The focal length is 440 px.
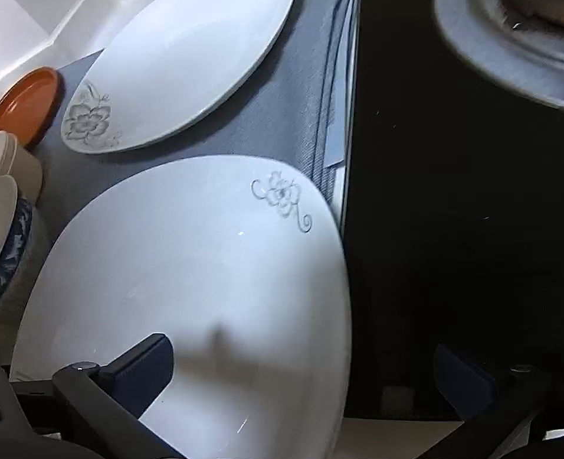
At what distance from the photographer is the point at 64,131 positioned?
327 millimetres

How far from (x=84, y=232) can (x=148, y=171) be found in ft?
0.188

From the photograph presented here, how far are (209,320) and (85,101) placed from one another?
9.87 inches

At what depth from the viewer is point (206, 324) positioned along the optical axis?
0.677ft

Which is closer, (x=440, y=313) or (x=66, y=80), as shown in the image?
(x=440, y=313)

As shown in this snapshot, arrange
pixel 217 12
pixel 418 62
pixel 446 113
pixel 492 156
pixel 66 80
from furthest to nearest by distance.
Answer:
pixel 66 80 > pixel 217 12 > pixel 418 62 > pixel 446 113 > pixel 492 156

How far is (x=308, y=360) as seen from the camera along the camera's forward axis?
0.165m

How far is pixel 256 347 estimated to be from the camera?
0.186m

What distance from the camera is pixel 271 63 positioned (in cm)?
27.6

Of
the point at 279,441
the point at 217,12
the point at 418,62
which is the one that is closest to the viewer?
the point at 279,441

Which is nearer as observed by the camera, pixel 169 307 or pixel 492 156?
pixel 492 156

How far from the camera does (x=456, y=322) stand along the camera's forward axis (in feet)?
0.519

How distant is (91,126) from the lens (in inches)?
12.89

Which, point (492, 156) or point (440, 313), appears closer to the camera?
point (440, 313)

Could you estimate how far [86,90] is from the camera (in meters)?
0.353

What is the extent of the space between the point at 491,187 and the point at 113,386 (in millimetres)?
166

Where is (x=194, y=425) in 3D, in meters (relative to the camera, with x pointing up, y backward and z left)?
(-0.088, -0.183, 0.040)

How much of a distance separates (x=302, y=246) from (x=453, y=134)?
0.092 meters

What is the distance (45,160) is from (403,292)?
36.1 centimetres

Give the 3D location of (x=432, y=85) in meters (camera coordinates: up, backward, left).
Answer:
(0.078, -0.219, -0.080)

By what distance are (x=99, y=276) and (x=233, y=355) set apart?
4.16 inches

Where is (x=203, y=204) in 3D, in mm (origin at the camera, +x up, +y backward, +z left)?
(13, -227, 41)

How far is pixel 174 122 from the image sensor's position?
268mm
